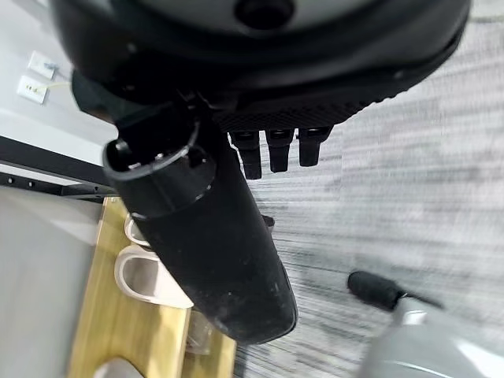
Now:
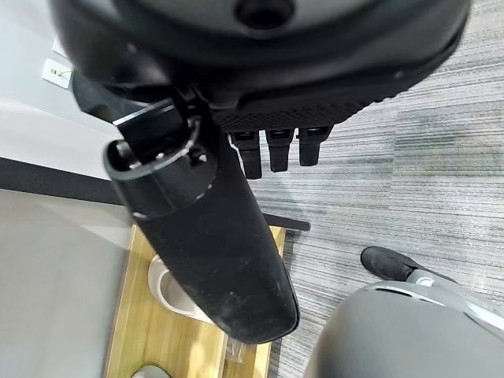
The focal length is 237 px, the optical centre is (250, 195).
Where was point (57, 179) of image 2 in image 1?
[22, 151]
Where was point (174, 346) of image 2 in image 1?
[139, 336]
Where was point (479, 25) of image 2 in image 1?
hidden
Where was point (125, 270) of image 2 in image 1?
[91, 264]
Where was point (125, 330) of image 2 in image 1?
[90, 323]
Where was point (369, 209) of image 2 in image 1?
[321, 202]
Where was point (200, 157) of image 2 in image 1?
on the gripper
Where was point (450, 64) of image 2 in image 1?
hidden
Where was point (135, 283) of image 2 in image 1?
[101, 277]
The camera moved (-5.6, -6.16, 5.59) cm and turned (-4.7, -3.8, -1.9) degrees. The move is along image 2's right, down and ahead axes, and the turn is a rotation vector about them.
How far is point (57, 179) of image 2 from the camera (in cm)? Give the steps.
Same point in image 1: (22, 151)
Lens distortion: small
With the camera's turn undone = (22, 151) rotated by (4.7, 3.8, 1.9) degrees = (48, 127)
Shift in y = 127 - 179 = -52 px
Pixels from centre = 127 - 195 = -68 px
Depth = (focal length * move down - pixels from centre * move ahead) / shift = (237 * (-6.16) - (-68) * 5.59) / (-52) = (-1459.92 - (-380.12)) / (-52) = -1079.8 / (-52) = 20.8 cm
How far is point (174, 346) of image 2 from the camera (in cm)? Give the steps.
Same point in image 1: (139, 336)
Lens distortion: small
With the camera's turn undone = (139, 336) rotated by (4.7, 3.8, 1.9) degrees = (158, 304)
Shift in y = 304 - 346 = -42 px
Pixels from centre = 304 - 195 = 109 px
Depth = (focal length * move down - pixels from centre * move ahead) / shift = (237 * (-6.16) - 109 * 5.59) / (-42) = (-1459.92 - 609.31) / (-42) = -2069.23 / (-42) = 49.3 cm
